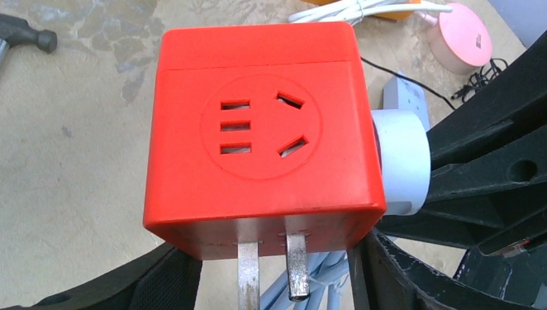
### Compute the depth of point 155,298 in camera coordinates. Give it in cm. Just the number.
9.7

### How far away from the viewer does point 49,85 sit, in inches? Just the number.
11.8

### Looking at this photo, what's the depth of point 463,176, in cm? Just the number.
13.2

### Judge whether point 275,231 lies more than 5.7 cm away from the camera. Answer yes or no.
Yes

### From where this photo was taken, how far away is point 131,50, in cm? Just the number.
33.4

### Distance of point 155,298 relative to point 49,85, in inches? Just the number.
10.6

